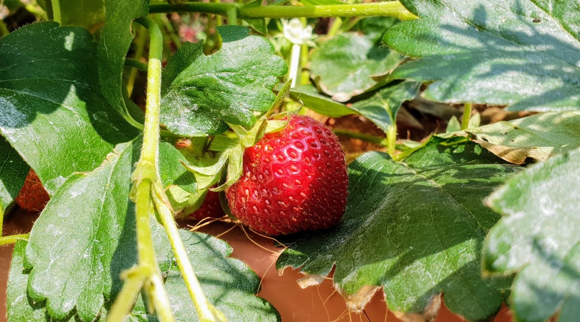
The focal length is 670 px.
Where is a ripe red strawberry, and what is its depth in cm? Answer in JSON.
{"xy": [292, 180], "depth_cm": 17.6}
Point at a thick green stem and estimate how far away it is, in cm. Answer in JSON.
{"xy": [152, 93], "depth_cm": 15.8}
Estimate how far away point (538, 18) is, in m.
0.160
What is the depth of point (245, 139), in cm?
17.3
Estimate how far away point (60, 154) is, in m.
0.168
